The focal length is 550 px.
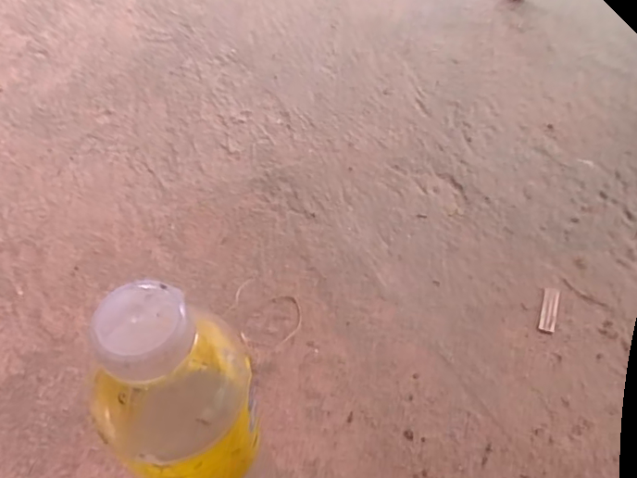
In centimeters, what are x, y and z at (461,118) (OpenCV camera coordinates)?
(15.3, -12.9, 58.6)

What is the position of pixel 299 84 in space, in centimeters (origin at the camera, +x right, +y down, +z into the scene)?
(-2.1, -17.0, 60.4)

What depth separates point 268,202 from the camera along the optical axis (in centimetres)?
48.8

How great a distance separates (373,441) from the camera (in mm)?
355

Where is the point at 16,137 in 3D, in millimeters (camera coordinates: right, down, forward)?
(-303, -102, 549)

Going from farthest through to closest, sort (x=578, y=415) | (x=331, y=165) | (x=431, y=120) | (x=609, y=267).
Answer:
(x=431, y=120) → (x=331, y=165) → (x=609, y=267) → (x=578, y=415)

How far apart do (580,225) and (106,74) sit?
0.514m

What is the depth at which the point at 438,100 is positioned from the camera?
0.602 metres

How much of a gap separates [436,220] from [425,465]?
0.212 metres

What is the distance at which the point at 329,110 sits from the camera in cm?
56.7

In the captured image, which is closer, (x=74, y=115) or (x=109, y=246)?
(x=109, y=246)

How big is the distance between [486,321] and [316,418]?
0.149 metres

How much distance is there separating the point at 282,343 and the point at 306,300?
0.042 m

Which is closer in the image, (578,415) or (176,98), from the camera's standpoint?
(578,415)

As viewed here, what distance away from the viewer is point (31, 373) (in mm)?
394

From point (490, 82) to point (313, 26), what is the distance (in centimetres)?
23.1

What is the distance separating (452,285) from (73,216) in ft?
1.080

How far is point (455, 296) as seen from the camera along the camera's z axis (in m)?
0.430

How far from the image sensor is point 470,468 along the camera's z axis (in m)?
0.343

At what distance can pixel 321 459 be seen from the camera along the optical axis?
349 millimetres

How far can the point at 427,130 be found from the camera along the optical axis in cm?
55.8

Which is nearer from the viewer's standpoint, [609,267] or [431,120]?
[609,267]

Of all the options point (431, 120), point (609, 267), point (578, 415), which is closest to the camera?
point (578, 415)
